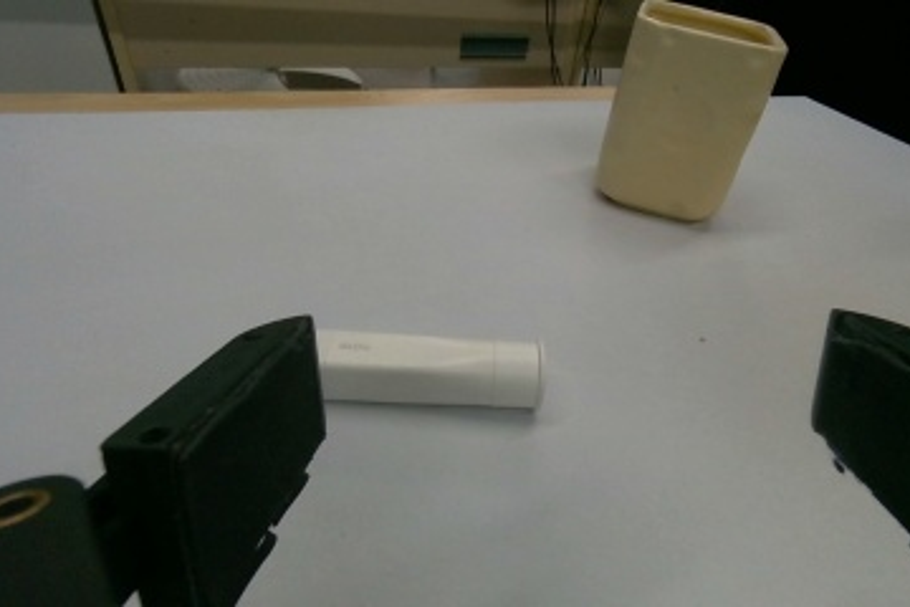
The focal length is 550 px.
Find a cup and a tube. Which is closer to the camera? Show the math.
Cup: at (688, 107), depth ≈ 30.2 cm
Tube: at (430, 370), depth ≈ 19.6 cm
Comparison: 19.6 < 30.2
Closer to the camera: tube
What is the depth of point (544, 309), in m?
0.263
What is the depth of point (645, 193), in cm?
33.9
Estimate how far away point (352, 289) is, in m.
0.253
